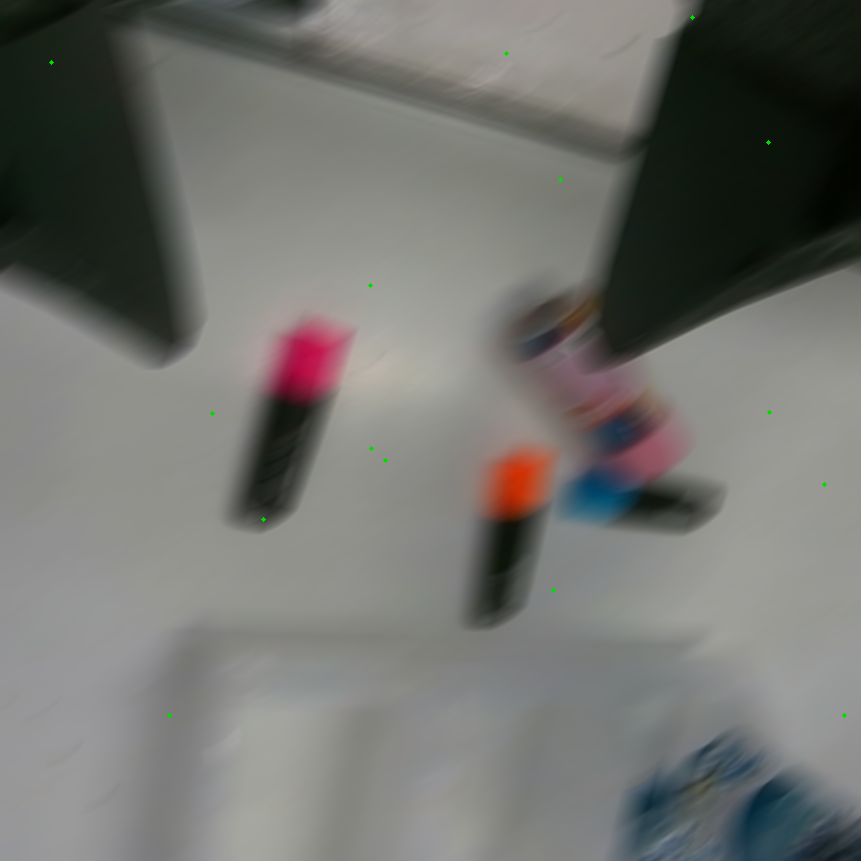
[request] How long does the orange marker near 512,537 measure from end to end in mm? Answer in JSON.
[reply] {"answer_mm": 106}
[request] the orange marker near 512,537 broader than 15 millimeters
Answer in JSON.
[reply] {"answer": true}
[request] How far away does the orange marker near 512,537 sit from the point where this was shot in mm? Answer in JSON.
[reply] {"answer_mm": 417}
